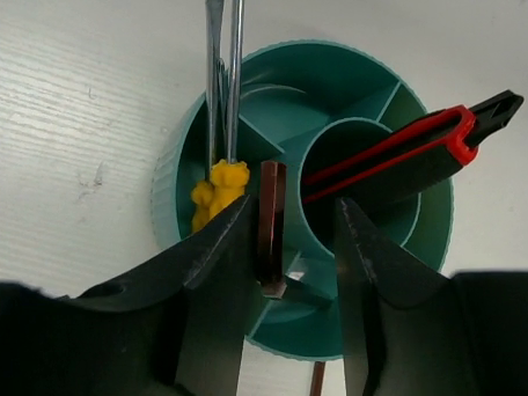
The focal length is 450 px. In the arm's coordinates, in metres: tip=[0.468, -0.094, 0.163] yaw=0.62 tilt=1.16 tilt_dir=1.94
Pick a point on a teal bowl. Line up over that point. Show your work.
Teal bowl: at (320, 101)
Going straight down, the gripper lands at: (186, 226)
Offset right in the picture ~ 0.073 m
Offset up in the picture ~ 0.080 m
Picture right, in the arm's axes = (cos(yaw), sin(yaw)) = (cos(0.62), sin(0.62)) = (0.814, 0.581)
Picture up, in the arm's axes = (-sin(yaw), cos(yaw)) = (-0.581, 0.814)
Move = offset right * picture right + offset up * picture up = 0.073 * (0.814, 0.581) + 0.080 * (-0.581, 0.814) = (0.013, 0.108) m
Target = tip + move = (0.468, -0.094) + (0.013, 0.108) = (0.481, 0.014) m
Length of the move = sqrt(0.013**2 + 0.108**2) = 0.109 m
Lined up before the move (within 0.02 m)? 0.109 >= 0.02, so no
